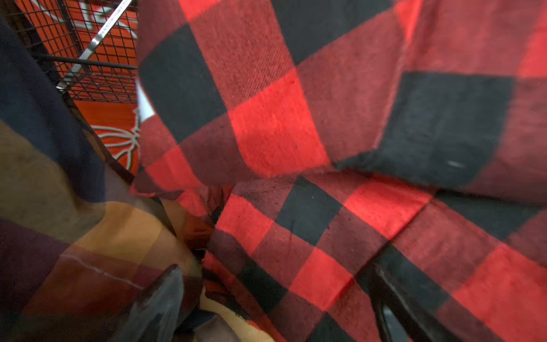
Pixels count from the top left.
Question: Give the horizontal offset in the image from the fingertips to the plaid shirt at (291, 91). Answer in a sentence.
Answer: The side-to-side move that centers the gripper on the plaid shirt at (291, 91) is 6 mm to the right.

Question: What's the remaining forward stroke to the plaid shirt at (291, 91)? Answer in a sentence.
Answer: Along where the gripper points, the separation between its tips and the plaid shirt at (291, 91) is 22 mm.

